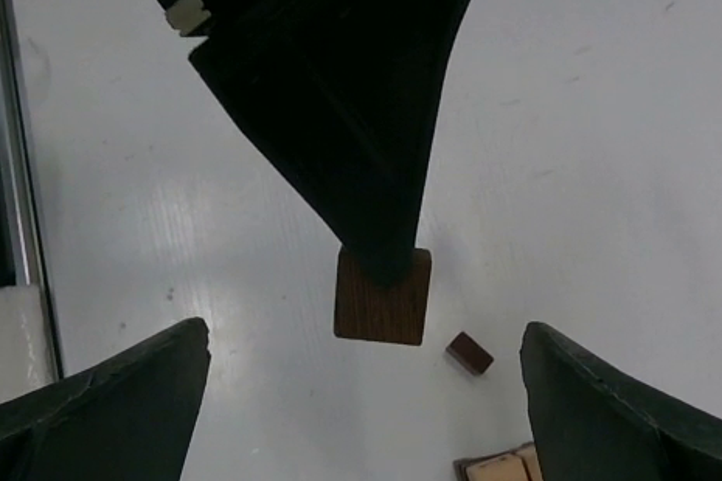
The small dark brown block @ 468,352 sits 0.276 m from the gripper's fingertips.
